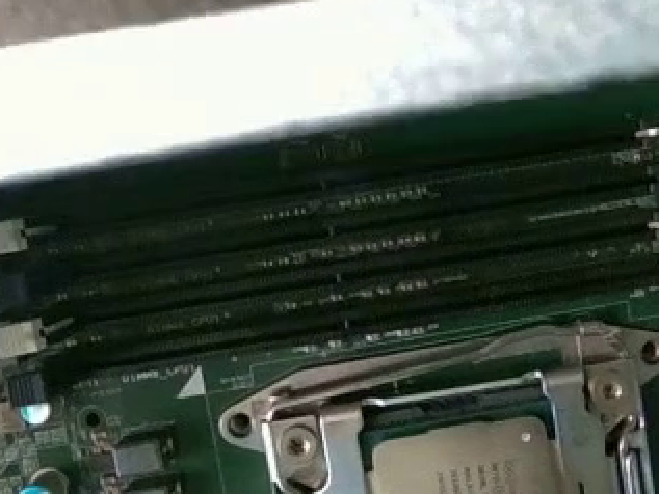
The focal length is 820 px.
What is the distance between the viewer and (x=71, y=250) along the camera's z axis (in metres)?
0.184

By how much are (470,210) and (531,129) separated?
0.073 feet

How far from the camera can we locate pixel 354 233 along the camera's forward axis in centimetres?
18.1

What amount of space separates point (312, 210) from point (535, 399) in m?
0.064

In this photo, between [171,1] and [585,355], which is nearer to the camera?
[171,1]

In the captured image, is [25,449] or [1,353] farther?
[25,449]

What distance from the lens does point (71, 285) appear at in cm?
18.5

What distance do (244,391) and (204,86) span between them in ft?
0.525

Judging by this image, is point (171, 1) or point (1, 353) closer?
point (171, 1)

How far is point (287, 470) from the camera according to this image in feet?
0.604

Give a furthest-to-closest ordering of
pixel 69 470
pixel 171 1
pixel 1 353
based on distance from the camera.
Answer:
1. pixel 69 470
2. pixel 1 353
3. pixel 171 1

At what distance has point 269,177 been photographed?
18.2 cm

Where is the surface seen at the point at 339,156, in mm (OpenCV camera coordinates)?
(3, -20, 181)

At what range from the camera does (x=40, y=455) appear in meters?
0.194

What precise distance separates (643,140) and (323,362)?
8.6cm

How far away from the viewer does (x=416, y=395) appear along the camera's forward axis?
0.182 m

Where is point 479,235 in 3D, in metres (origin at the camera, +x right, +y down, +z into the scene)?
(0.033, -0.003, 0.179)

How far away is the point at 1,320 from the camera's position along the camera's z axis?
189mm

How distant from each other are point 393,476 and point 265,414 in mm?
31

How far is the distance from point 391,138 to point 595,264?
0.174ft

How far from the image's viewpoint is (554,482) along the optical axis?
178 millimetres

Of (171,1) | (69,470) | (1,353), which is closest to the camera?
(171,1)

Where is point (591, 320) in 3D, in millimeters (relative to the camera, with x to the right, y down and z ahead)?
(59, 17, 179)
